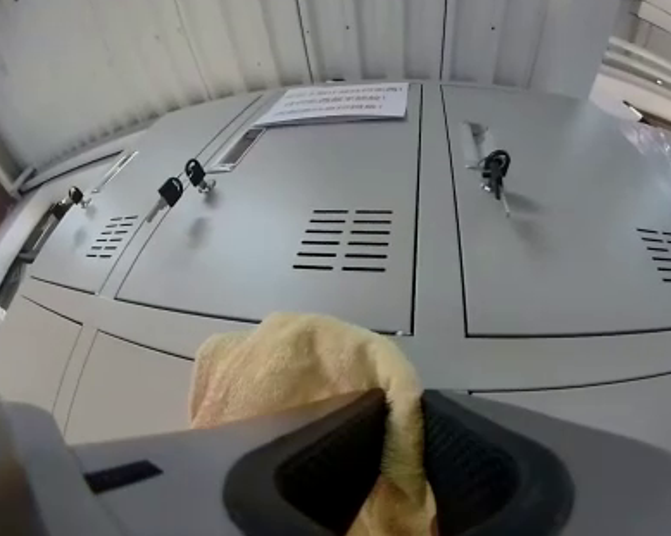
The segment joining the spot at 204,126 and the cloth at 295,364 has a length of 0.45 meters.
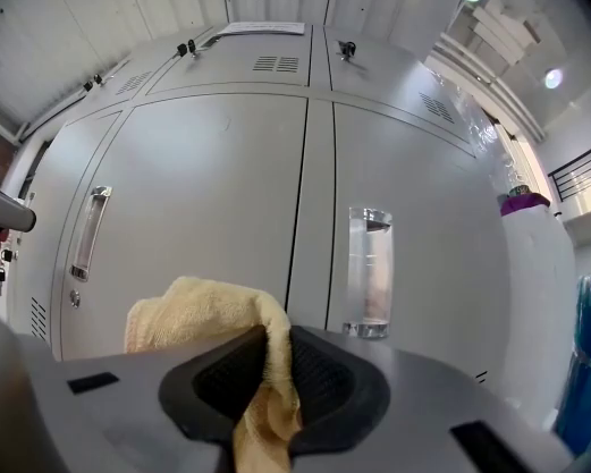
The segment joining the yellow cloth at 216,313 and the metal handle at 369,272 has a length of 0.12 meters.
